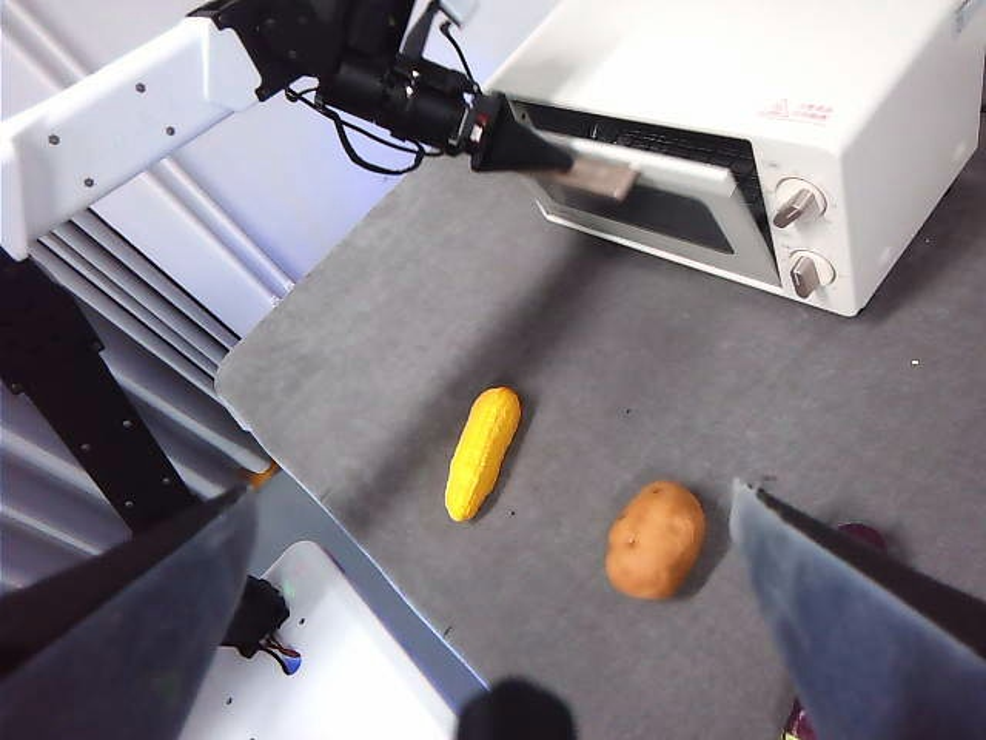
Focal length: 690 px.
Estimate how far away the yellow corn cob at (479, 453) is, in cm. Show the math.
Physical size ≈ 4.6 cm
Edge pixels: (456, 444), (502, 462)
Size in pixels = √((502 − 456)² + (462 − 444)²) = 49 px
Distance = focal length × physical size ÷ size in pixels = 690 × 4.6 ÷ 49 = 64.8 cm
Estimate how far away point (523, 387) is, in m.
0.699
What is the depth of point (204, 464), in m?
1.723
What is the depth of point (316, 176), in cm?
157.9
